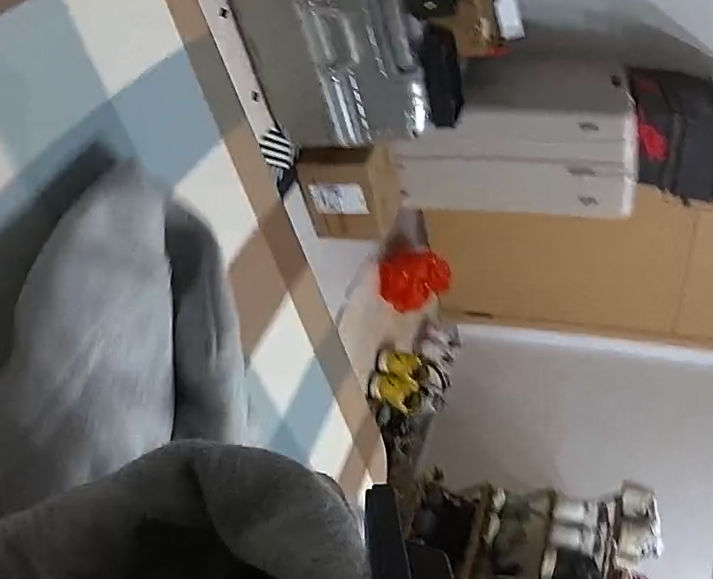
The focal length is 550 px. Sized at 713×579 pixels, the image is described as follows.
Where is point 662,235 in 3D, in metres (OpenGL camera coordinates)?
(1.008, 0.209, -1.623)

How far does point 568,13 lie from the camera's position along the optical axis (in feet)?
4.223

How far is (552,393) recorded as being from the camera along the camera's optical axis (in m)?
1.826

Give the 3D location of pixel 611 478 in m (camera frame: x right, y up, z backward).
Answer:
(0.812, -0.572, -1.528)

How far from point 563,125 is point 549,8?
0.458m

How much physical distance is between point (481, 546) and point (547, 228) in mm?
1046

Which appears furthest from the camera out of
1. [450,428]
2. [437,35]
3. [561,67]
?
[450,428]

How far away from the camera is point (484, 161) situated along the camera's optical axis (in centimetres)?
125.4

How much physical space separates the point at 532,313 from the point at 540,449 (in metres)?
0.572

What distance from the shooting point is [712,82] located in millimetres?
1182

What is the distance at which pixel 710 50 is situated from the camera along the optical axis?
117.0cm

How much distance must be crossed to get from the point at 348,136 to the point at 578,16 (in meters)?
0.789

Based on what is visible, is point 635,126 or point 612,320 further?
point 612,320

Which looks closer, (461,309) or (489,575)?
(489,575)

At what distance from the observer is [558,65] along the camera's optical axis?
1309 millimetres

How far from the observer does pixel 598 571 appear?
1128mm

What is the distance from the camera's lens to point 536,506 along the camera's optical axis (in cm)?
136.3
